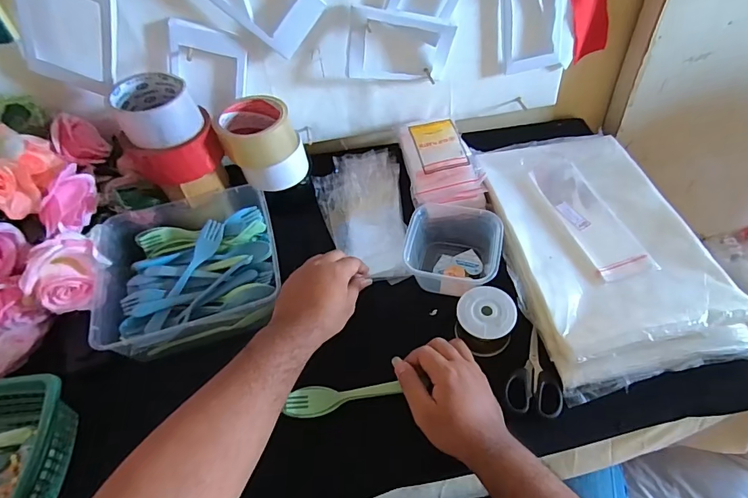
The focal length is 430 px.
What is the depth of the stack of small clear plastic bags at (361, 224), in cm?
62.4
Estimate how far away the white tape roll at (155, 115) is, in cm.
51.6
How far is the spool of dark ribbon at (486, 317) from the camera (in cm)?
50.5
